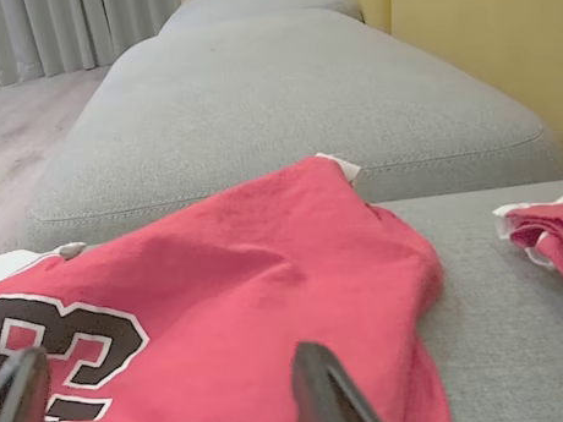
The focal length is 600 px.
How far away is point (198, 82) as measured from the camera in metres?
0.881

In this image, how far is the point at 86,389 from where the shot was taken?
0.236m

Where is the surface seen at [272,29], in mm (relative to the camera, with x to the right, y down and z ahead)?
(-25, -340, 1243)

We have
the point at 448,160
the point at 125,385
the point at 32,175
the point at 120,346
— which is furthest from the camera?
the point at 32,175

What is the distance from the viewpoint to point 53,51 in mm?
3561

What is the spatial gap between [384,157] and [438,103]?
11.2cm

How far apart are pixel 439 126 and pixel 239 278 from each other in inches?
16.59

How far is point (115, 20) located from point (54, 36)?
373 mm

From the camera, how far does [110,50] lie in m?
3.598

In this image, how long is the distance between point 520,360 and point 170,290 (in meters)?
0.144

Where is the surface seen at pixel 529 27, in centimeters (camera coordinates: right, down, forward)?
(26.9, -19.9, 77.6)

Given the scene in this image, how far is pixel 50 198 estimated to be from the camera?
61.8 cm

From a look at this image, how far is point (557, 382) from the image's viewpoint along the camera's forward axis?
0.233 meters

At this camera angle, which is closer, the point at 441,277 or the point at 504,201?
the point at 441,277

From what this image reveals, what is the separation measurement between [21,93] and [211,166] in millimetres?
2993

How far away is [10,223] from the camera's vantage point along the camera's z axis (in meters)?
1.502

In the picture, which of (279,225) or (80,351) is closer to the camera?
(80,351)

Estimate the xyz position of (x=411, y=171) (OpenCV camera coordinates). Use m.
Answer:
(0.119, -0.034, 0.615)

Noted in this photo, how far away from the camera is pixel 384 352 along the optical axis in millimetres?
221

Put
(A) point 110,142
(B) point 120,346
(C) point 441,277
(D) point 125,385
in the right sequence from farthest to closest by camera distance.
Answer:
1. (A) point 110,142
2. (C) point 441,277
3. (B) point 120,346
4. (D) point 125,385

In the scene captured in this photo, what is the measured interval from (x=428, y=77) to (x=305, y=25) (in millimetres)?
533

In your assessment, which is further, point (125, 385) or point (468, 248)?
point (468, 248)

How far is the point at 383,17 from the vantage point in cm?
163.3
